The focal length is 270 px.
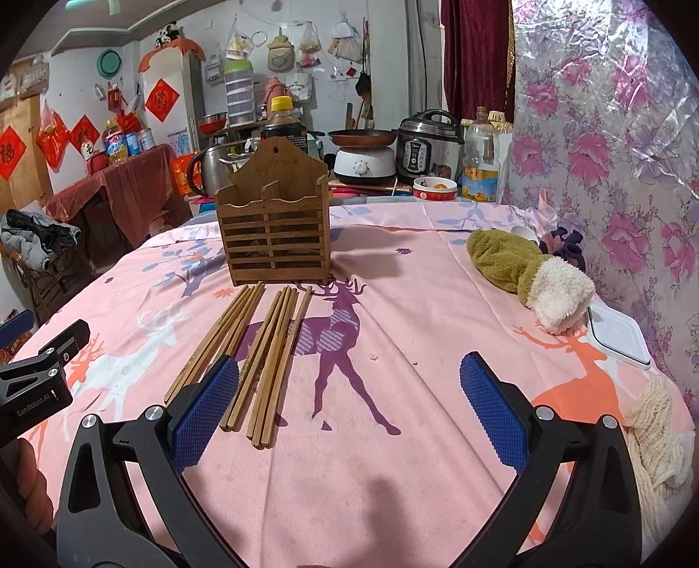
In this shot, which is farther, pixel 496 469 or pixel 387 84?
pixel 387 84

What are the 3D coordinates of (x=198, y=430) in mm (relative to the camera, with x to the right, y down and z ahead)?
(-50, 50, 68)

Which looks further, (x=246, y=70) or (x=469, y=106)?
(x=246, y=70)

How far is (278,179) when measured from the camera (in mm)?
354

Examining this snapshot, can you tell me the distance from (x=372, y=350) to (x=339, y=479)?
126mm

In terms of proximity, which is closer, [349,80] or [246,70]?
[246,70]

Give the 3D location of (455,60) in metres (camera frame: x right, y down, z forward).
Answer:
(0.413, -0.863, 0.737)

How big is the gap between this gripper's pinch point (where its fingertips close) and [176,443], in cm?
9.1

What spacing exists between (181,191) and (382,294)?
215.1cm

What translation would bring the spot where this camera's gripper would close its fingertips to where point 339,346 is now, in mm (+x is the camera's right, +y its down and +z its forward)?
(-12, 27, 122)

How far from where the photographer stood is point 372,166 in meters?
0.852

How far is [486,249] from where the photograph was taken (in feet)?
1.057

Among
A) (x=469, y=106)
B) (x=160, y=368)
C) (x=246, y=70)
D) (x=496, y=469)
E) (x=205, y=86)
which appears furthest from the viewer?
(x=205, y=86)

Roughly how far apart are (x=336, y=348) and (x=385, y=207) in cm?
43.1

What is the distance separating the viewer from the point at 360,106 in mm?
2020

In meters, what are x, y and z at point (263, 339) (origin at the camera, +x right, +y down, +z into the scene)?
(-0.088, 0.060, 0.259)

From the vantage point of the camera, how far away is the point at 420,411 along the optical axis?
183mm

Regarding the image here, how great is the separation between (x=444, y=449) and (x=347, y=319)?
0.171 metres

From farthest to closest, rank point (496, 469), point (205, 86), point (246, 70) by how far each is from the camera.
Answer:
point (205, 86) > point (246, 70) > point (496, 469)

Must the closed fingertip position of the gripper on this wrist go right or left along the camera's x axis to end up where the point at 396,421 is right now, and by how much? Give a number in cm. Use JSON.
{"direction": "right", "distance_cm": 3.4}

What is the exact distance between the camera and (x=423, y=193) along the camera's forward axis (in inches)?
25.05

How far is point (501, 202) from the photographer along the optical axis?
0.641 m

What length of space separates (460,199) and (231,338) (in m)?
0.637

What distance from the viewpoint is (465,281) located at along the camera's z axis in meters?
0.341

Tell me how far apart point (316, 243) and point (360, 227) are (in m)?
0.197

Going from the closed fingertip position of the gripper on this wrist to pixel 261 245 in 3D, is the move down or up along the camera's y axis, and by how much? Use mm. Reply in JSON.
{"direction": "up", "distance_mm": 81}

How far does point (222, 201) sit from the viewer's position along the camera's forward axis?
32.4cm
